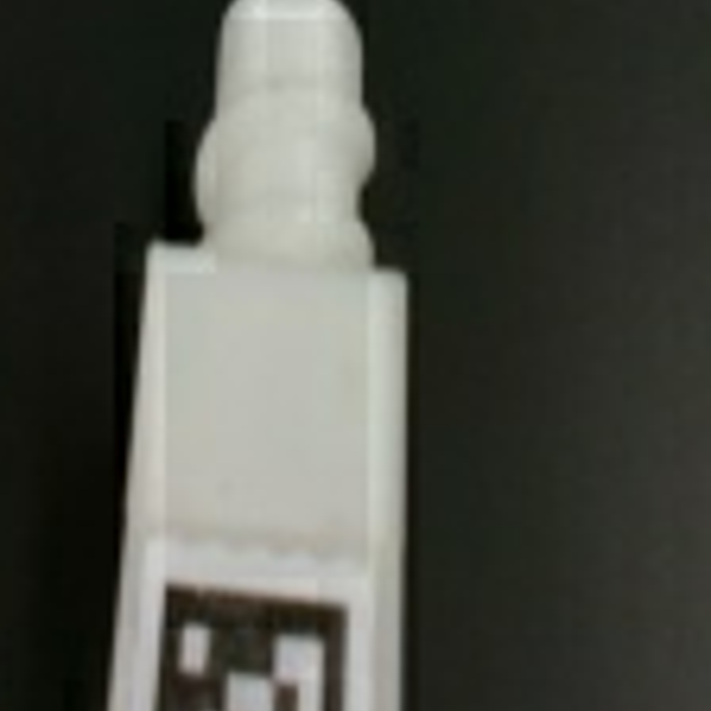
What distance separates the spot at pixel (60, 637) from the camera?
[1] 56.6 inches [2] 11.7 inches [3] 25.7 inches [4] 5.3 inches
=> 4
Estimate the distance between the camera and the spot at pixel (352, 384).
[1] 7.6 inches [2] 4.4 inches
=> 2
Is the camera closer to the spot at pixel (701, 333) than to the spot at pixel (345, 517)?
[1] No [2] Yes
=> 1
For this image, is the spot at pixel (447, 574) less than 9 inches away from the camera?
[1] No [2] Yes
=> 2
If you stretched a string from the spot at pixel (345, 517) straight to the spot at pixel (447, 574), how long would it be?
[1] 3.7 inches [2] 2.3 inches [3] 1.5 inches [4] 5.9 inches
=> 3
